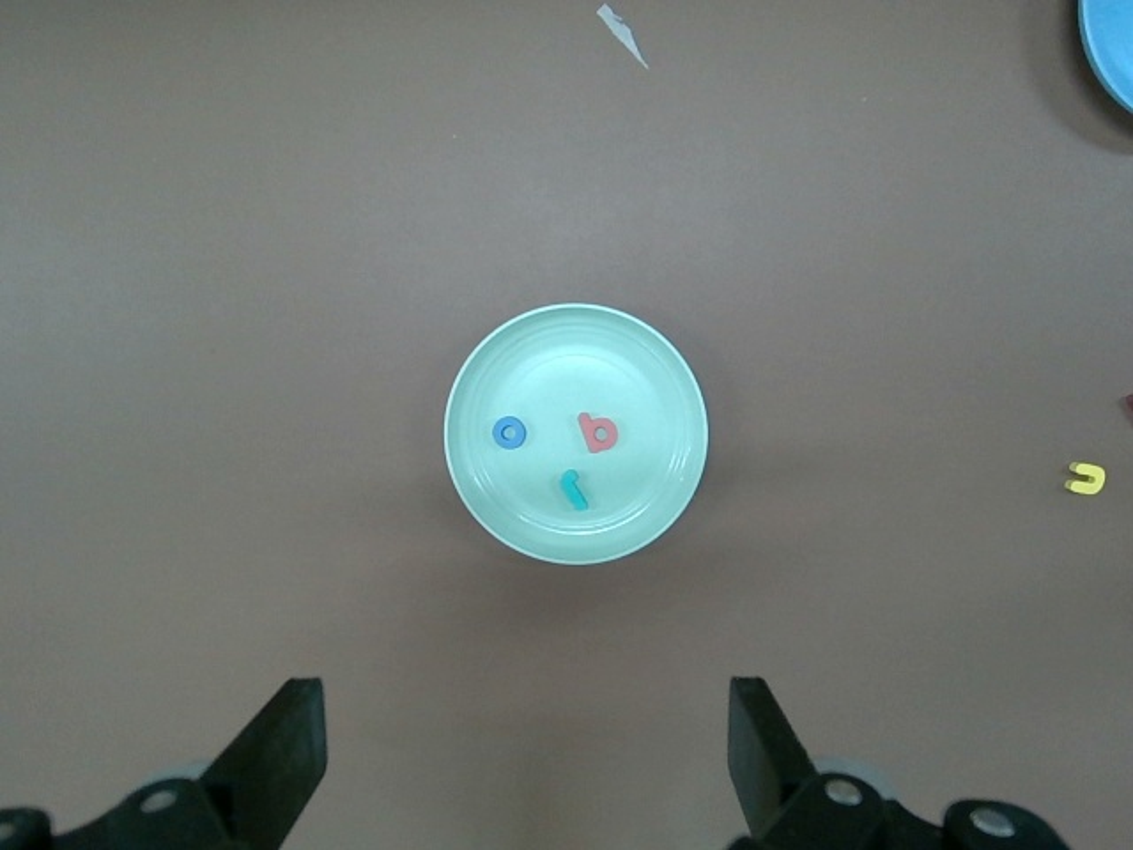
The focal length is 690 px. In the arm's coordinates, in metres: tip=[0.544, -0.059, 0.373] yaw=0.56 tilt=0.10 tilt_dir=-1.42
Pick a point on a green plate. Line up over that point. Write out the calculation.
Green plate: pixel (576, 420)
Going straight down, the gripper lands at: (577, 428)
Error right in the picture ≈ -0.001 m
Error up in the picture ≈ 0.006 m
Picture right, in the arm's axes = (cos(yaw), sin(yaw)) = (cos(0.56), sin(0.56)) = (0.847, 0.531)
Picture up, in the arm's axes = (-sin(yaw), cos(yaw)) = (-0.531, 0.847)
Move = error right × picture right + error up × picture up = -0.001 × (0.847, 0.531) + 0.006 × (-0.531, 0.847) = (-0.004, 0.005) m
Target = tip + move = (0.544, -0.059) + (-0.004, 0.005) = (0.540, -0.054) m
Length of the move = √((-0.004)² + 0.005²) = 0.006 m
Already lined up (within 0.02 m)? 0.006 < 0.02, so yes
